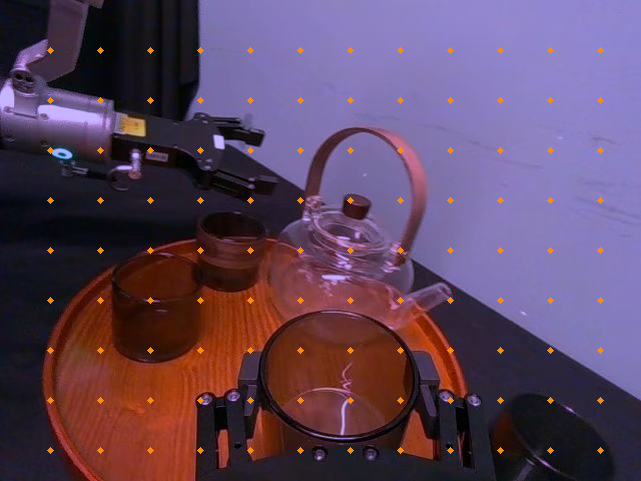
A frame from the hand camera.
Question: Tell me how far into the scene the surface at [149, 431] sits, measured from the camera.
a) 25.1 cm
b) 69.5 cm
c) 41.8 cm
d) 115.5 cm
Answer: a

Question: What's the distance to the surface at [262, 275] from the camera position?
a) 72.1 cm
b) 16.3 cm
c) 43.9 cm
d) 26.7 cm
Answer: c

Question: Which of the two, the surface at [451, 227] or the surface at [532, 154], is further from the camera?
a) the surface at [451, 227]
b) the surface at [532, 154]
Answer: a

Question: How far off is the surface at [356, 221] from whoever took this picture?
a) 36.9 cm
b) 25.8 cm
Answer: a

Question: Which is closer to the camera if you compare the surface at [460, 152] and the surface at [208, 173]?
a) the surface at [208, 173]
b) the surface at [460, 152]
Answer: a

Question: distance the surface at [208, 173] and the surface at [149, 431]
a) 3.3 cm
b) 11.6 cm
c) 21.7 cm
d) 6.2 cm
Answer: c

